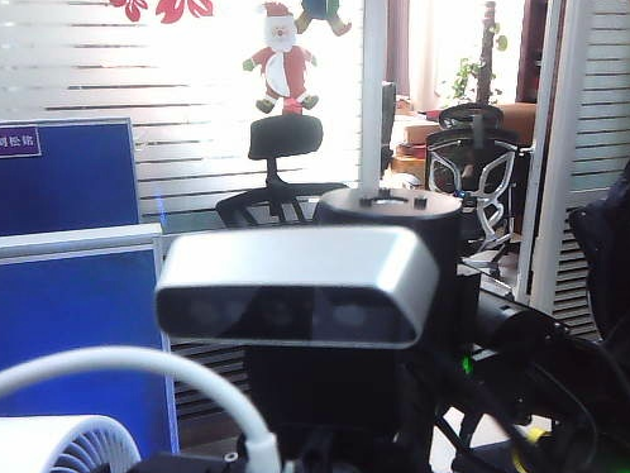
Input: Please compute the straight-line distance between the point at 125,447 and the point at 49,175. Answer in meters.
Output: ~1.34 m
Input: Tell me the distance between the camera and the point at 85,420. Answer in meters.
Output: ~0.47 m
Input: For this image, is the point at 9,204 less than 1 m away from the camera? Answer yes or no.
Output: no
Input: Checking: how far is the point at 49,175 from my camera right now? Answer in meters.
Output: ~1.66 m
Input: What's the camera's distance to the point at 108,205? Answer in meters.
Output: ~1.73 m
Input: In terms of depth, which comes first from the camera: the point at 37,288 or the point at 125,447?
Output: the point at 125,447
